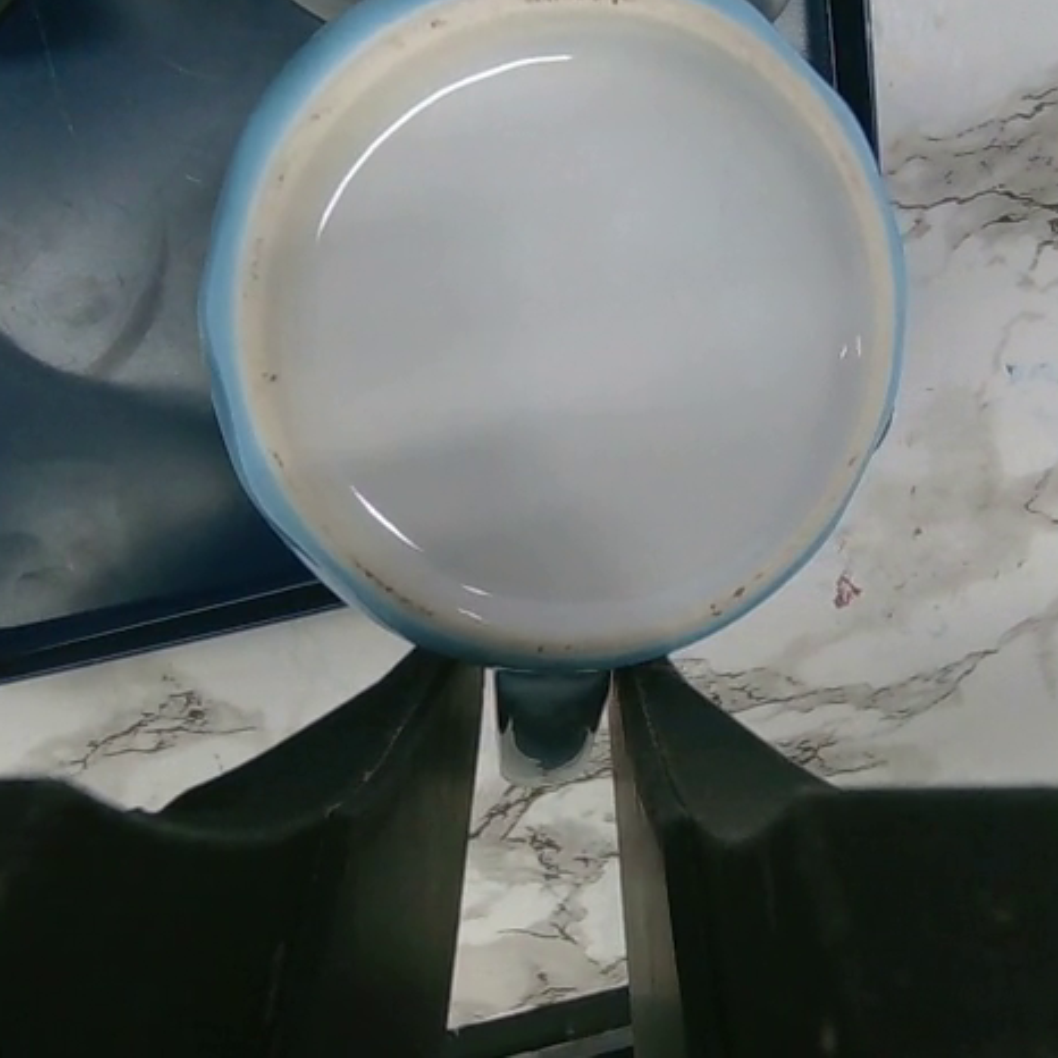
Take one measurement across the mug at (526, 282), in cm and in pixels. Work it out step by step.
Real size ≈ 7.7 cm
Edge pixels: (306, 47), (795, 569)
Size in the image = √((795 − 306)² + (569 − 47)²) = 715 px
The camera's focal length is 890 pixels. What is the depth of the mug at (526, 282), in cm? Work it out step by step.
Depth = focal length × real size ÷ size in the image = 890 × 7.7 ÷ 715 = 9.6 cm
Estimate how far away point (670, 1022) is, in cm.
6.7
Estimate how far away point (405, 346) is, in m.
0.095
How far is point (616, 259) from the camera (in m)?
0.096
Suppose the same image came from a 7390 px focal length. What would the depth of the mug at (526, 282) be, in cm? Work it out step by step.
Depth = focal length × real size ÷ size in the image = 7390 × 7.7 ÷ 715 = 79.6 cm
